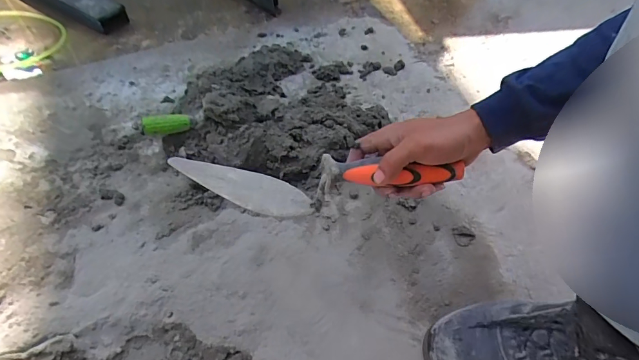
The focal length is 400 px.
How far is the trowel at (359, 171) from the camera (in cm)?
43.1
